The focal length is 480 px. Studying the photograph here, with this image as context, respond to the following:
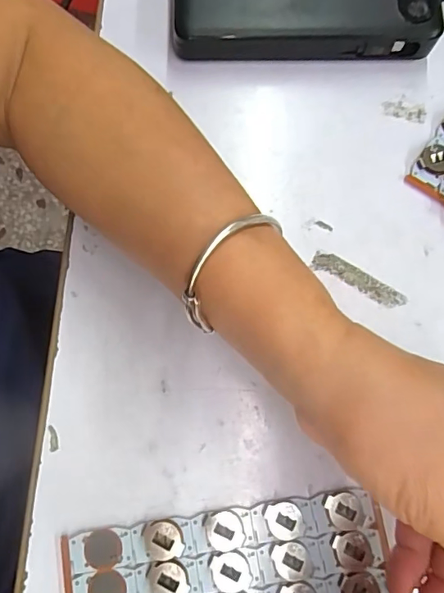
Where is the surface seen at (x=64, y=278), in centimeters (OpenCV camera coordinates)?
(-9.0, -1.0, 26.3)

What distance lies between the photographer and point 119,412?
0.252 meters

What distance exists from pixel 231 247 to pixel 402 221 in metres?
0.139

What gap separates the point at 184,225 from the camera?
0.194 meters

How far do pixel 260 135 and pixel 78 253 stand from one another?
13.1cm

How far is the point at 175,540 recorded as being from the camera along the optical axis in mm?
236

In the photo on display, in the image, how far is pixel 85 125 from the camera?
204 mm

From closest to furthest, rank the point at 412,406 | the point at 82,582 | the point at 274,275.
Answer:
the point at 412,406 → the point at 274,275 → the point at 82,582

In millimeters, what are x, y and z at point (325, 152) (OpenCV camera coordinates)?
(61, -88, 291)

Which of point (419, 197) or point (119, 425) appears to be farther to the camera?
point (419, 197)

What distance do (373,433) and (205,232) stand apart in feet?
0.316

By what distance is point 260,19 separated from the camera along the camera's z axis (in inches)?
10.90

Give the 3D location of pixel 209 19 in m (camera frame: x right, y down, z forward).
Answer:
(-0.009, -0.162, 0.274)

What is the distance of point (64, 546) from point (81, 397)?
0.072 metres

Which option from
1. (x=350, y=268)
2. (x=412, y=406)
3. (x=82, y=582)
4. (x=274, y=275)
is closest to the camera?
(x=412, y=406)

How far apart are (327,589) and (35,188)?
1.036 m

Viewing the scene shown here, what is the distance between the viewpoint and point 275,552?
237 mm

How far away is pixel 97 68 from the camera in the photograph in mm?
209

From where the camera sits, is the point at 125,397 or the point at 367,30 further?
the point at 367,30

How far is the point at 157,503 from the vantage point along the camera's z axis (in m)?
0.243

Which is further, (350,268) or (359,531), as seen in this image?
(350,268)

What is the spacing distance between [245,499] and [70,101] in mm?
208

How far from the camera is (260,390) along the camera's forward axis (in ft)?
0.846
